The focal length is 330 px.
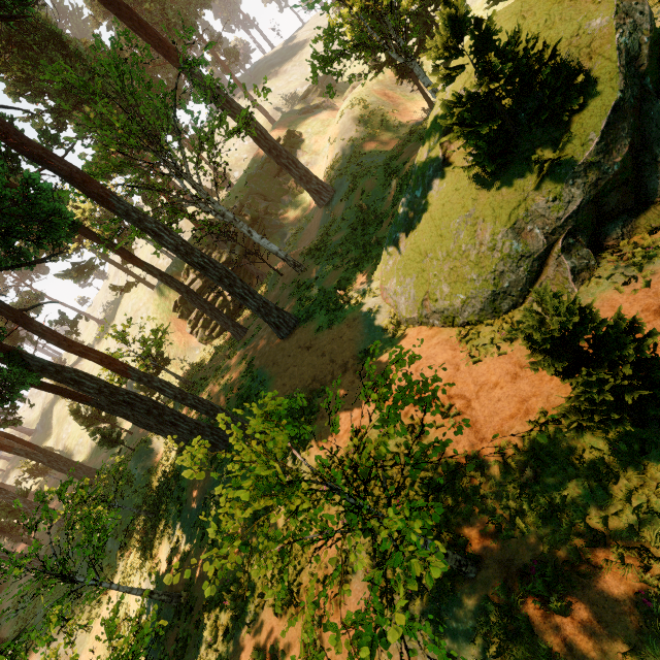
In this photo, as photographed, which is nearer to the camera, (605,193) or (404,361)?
(404,361)

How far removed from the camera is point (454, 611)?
595cm

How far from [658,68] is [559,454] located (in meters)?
9.32

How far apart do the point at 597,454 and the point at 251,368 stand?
1654 cm

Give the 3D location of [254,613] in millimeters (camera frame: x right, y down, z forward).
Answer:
(-2157, 8055, 9391)

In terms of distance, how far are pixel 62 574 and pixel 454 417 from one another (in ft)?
48.0

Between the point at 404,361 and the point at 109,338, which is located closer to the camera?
the point at 404,361

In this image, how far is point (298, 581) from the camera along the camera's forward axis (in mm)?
8727

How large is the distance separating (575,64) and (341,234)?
53.4 ft

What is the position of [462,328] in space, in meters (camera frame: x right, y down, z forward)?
(4.15, -0.05, 10.34)

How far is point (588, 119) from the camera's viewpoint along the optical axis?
299 inches

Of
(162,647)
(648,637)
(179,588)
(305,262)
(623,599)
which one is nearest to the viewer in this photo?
(648,637)

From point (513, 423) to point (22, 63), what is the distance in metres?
38.3

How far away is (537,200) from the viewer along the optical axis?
8305 mm

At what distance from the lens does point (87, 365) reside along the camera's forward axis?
62969 millimetres

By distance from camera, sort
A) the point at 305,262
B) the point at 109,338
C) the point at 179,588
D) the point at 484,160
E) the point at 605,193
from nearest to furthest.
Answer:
the point at 605,193
the point at 484,160
the point at 179,588
the point at 305,262
the point at 109,338

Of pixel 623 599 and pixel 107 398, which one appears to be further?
pixel 107 398

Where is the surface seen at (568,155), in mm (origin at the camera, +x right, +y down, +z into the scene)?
(5669, -4151, 7836)

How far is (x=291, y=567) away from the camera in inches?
362

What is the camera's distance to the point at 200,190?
20.9 metres

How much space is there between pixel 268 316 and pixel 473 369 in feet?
39.3

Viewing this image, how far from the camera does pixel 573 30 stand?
8125 millimetres

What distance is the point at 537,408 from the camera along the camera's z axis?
7.39 meters
